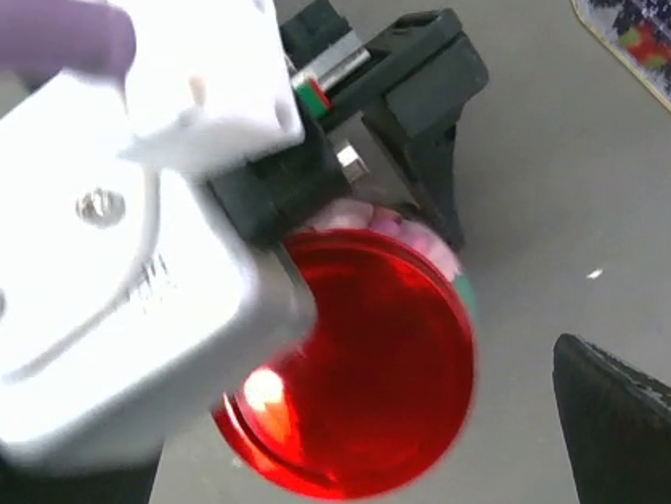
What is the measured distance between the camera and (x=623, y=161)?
0.26 m

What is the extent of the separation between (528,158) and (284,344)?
0.20m

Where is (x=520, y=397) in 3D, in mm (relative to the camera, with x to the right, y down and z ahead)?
(82, 64, 273)

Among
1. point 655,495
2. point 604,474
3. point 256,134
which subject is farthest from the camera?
point 604,474

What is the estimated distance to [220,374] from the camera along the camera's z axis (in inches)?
3.47

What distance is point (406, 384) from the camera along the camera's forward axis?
5.69 inches

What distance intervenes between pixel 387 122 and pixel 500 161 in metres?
0.13

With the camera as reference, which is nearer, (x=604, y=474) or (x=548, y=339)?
(x=604, y=474)

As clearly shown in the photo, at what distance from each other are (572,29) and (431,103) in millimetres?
161

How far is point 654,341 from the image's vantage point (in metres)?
0.27

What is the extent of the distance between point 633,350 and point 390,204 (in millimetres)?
126

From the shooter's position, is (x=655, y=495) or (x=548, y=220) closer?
(x=655, y=495)

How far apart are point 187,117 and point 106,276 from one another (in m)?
0.02

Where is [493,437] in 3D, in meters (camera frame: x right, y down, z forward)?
(0.071, 0.083, 0.275)

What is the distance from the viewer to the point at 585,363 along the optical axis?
4.95 inches

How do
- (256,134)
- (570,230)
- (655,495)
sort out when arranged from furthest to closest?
1. (570,230)
2. (655,495)
3. (256,134)

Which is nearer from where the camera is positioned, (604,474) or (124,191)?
(124,191)

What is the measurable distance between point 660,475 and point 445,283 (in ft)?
0.20

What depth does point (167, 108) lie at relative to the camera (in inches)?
2.47

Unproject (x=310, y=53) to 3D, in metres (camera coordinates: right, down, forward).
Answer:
(-0.005, -0.042, 0.135)

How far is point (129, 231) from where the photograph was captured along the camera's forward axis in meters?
0.07

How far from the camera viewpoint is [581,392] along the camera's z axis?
127mm

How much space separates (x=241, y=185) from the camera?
0.247 feet
